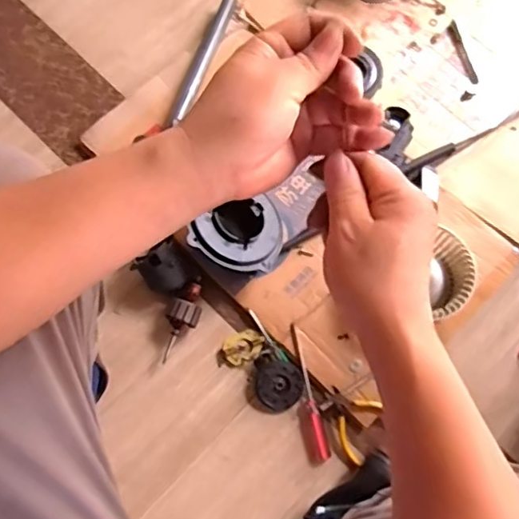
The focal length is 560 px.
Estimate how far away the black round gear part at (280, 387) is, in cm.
81.5
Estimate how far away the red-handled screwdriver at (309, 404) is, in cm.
81.1
